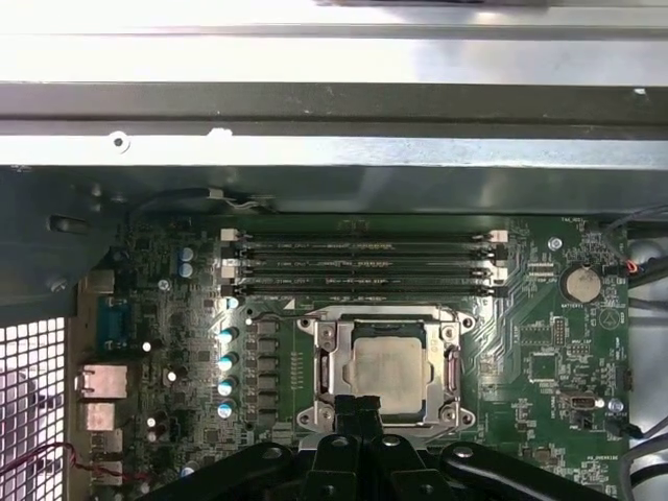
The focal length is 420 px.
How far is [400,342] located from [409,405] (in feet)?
0.116

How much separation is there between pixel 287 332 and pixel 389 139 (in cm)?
16.7

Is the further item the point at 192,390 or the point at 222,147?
the point at 192,390

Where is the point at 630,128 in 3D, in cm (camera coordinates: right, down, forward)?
(6.8, -2.9, 9.3)

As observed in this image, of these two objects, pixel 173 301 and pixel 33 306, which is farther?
pixel 173 301

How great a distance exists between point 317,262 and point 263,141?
15.0 centimetres

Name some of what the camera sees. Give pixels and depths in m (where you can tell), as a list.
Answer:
- cpu cover (326, 365): 0.234 m
- thin wire lever (288, 316)

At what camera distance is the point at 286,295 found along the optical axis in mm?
239

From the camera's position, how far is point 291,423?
23.8 cm

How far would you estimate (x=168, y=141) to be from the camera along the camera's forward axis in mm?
92

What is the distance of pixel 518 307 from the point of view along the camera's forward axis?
0.788 feet

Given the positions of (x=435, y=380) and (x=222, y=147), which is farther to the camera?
(x=435, y=380)

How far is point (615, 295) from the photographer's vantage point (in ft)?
0.791

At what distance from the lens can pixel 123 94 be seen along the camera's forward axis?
0.091 m

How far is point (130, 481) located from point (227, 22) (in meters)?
0.283

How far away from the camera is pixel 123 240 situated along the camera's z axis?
23.9cm

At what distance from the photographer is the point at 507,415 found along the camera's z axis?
239 millimetres

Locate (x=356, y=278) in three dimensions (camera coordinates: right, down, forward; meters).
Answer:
(0.014, 0.013, 0.239)
